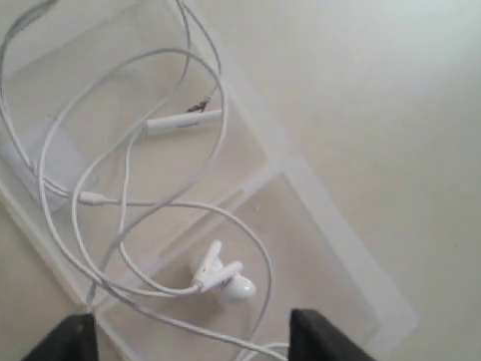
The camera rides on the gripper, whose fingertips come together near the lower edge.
### Need the left-right offset of the case at (338, 259) wrt the fingertips. Use centimetres. A rough figure will do.
7 cm right.

### What depth would a depth sensor at the camera report for the earbuds at (224, 280) in centimetres? A rough figure will do.
21 cm.

### Relative to the hand, does the earbuds at (224, 280) fall on the left or right?
Right.

### Still short of the case at (338, 259) after the jaws advance 5 cm straight ahead?
Yes.

